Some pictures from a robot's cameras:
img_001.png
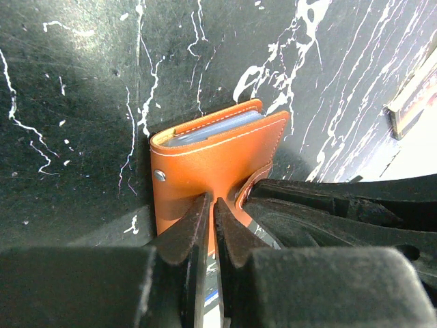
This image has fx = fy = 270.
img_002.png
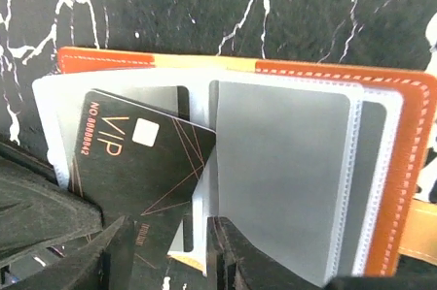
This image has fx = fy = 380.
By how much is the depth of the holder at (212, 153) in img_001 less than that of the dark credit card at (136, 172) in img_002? 3.9 cm
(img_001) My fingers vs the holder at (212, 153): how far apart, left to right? right: 0.1 cm
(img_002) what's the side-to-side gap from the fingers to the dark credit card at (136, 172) left: 1.5 cm
